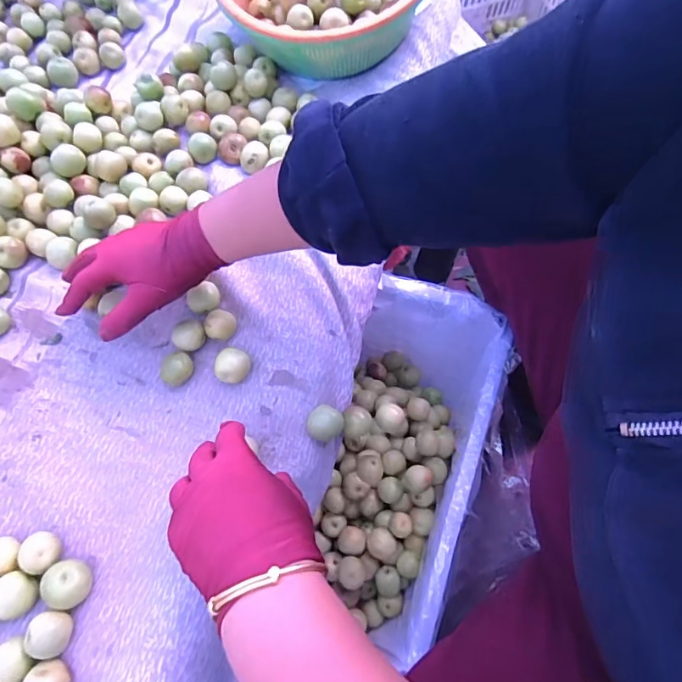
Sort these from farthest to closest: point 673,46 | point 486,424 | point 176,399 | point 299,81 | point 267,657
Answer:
point 299,81, point 486,424, point 176,399, point 267,657, point 673,46

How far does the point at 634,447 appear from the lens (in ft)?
0.74

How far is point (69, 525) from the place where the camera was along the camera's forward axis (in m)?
0.39

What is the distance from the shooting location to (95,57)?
24.82 inches

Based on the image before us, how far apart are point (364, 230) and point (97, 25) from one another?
1.988 feet

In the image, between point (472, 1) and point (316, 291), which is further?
point (472, 1)

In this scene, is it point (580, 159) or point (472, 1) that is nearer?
point (580, 159)

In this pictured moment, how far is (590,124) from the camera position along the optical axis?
227mm

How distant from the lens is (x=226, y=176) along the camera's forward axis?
0.54 metres

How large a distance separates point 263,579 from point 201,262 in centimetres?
23.7

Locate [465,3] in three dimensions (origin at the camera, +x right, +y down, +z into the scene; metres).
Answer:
(0.268, -0.728, 1.050)

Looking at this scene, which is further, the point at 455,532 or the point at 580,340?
the point at 455,532

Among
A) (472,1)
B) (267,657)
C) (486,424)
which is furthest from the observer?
(472,1)

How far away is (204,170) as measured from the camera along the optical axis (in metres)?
0.54

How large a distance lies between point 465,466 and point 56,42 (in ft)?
2.43

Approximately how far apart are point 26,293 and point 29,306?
0.01 meters

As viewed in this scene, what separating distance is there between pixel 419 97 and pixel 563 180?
95mm

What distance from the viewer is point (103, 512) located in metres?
0.39

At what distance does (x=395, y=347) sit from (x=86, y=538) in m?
0.45

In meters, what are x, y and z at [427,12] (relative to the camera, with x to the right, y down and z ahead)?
(0.115, -0.435, 0.642)

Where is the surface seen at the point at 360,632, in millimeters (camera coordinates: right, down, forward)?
(9, 144, 241)

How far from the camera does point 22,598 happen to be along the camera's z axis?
0.36 m

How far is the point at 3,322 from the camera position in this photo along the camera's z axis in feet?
1.54
